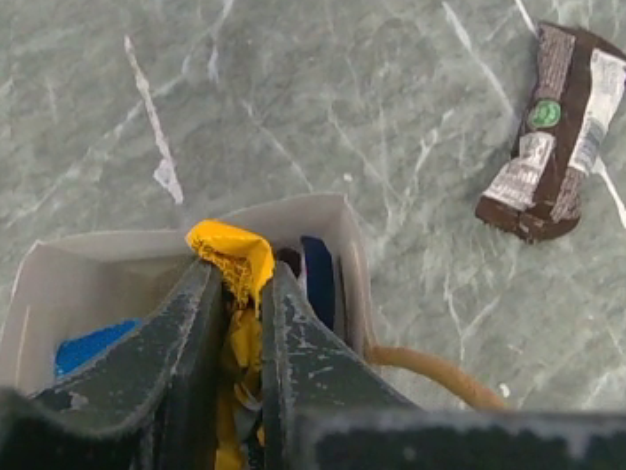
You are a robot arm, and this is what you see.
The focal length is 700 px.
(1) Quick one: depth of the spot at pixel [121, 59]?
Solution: 394 mm
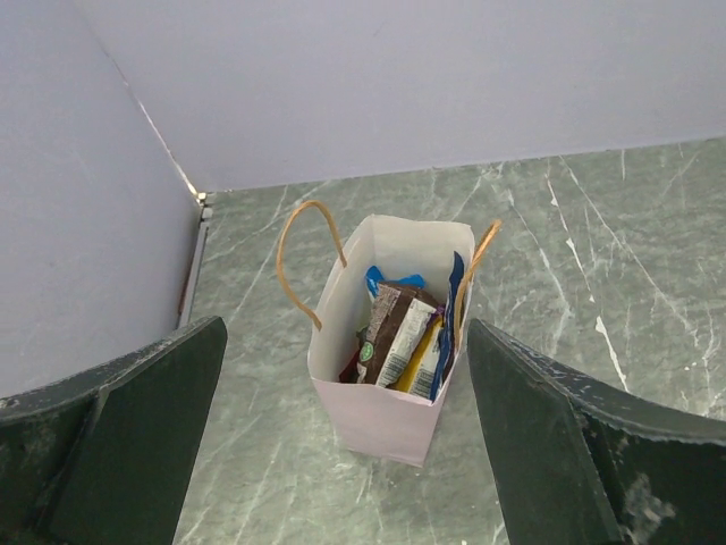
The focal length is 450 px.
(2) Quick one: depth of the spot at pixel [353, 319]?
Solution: 409 mm
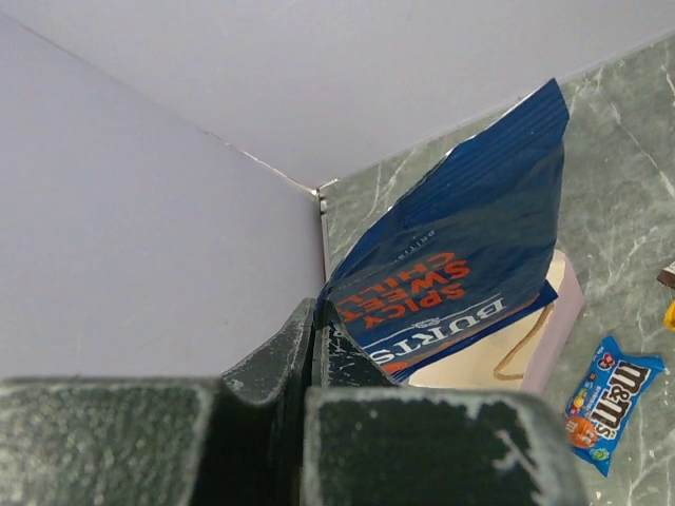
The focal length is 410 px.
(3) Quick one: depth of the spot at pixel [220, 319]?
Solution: 519 mm
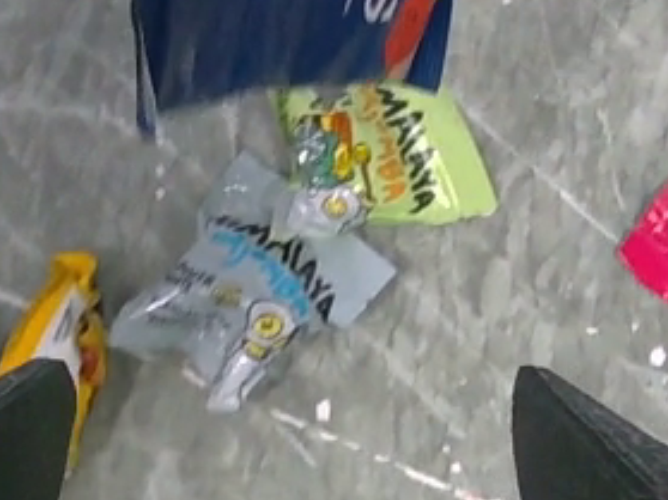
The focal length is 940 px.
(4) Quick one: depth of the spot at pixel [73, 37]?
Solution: 442 mm
